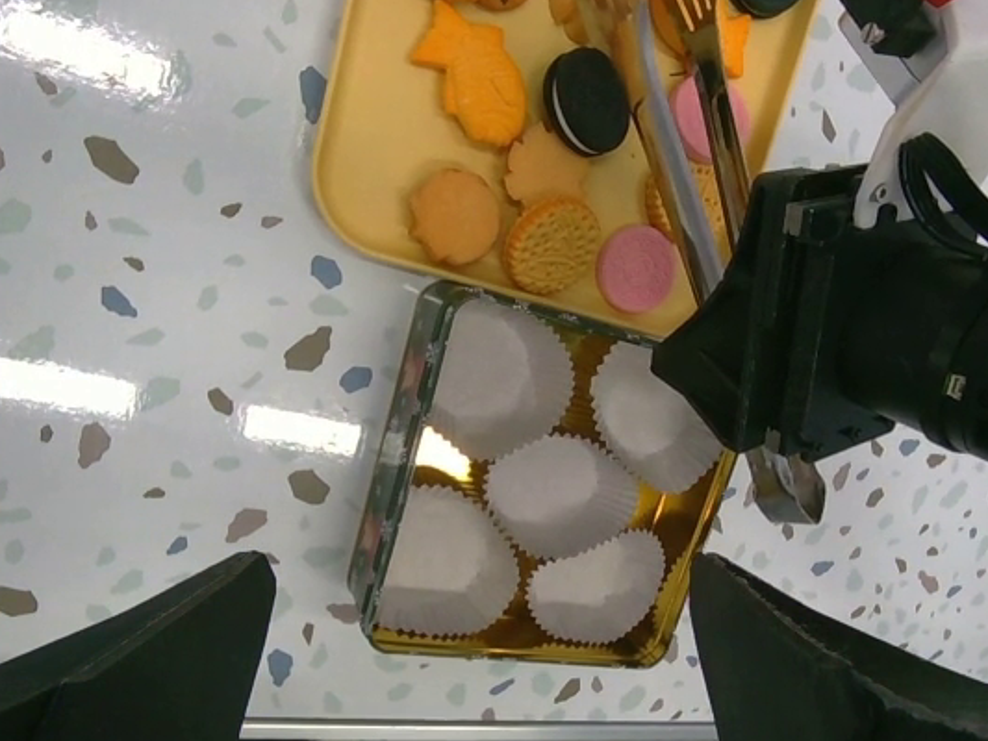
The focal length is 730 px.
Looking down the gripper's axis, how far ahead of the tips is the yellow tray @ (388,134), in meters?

0.230 m

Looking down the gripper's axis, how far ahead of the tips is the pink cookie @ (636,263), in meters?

0.234 m

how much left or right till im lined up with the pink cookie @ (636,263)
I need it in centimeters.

Right 7.1 cm

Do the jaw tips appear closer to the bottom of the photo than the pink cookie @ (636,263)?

Yes

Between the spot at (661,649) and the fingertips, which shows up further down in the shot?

The spot at (661,649)

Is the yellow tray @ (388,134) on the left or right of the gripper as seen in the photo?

Left

